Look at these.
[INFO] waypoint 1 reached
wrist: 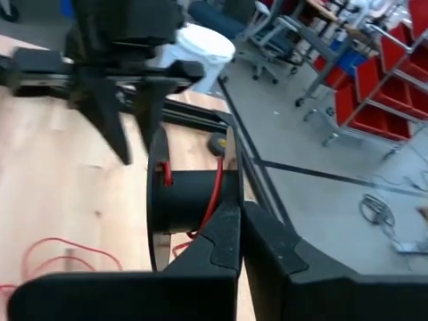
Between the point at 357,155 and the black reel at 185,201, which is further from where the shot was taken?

the point at 357,155

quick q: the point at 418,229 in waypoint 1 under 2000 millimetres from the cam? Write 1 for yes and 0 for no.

0

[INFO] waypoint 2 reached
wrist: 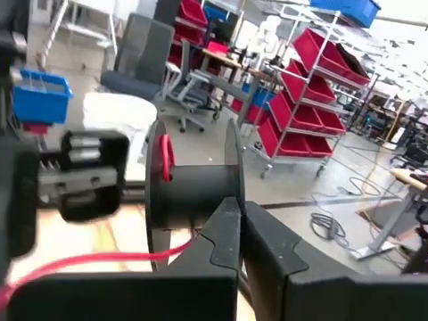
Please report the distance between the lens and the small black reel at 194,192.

117 millimetres

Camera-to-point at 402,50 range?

4605 millimetres

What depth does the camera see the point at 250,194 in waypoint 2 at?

2727 millimetres

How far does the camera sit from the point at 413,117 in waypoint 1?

3116 millimetres

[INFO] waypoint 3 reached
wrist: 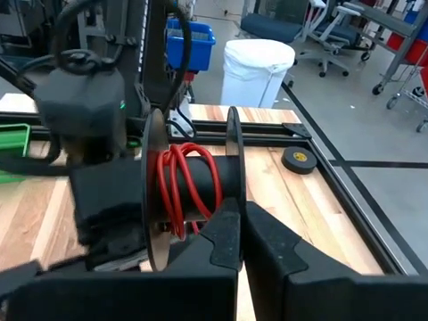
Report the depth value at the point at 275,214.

529 millimetres

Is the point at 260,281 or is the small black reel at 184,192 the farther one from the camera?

the small black reel at 184,192

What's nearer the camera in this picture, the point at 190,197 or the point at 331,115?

the point at 190,197

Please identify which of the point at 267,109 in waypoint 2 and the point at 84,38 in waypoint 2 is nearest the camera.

the point at 267,109 in waypoint 2

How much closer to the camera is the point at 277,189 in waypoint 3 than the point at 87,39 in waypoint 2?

3815 millimetres

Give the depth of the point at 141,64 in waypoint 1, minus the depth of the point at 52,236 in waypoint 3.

-154 millimetres

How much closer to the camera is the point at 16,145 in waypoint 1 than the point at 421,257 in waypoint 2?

1647 millimetres

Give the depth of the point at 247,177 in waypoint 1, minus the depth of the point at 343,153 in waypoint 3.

-1504 millimetres

